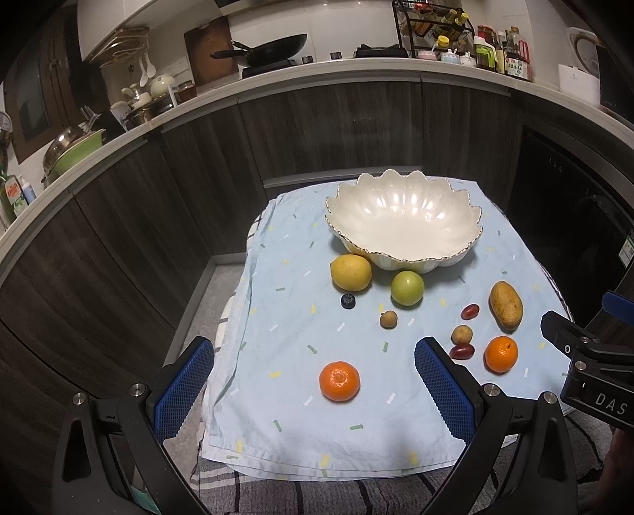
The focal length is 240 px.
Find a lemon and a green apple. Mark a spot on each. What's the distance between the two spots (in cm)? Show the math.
Lemon: pixel (351, 270), depth: about 33.6 cm
Green apple: pixel (408, 287), depth: about 30.6 cm
Gap across the image: about 7.7 cm
Depth gap = 33.6 - 30.6 = 3.0 cm
Straight-line distance = sqrt(gap across the image^2 + depth gap^2) = sqrt(7.7^2 + 3.0^2) = 8.3 cm
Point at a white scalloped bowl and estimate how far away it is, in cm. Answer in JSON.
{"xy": [403, 222], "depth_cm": 45.8}
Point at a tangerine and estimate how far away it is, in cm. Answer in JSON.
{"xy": [340, 381], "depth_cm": 23.9}
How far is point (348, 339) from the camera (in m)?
0.308
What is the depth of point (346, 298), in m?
0.345
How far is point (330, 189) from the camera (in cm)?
59.8
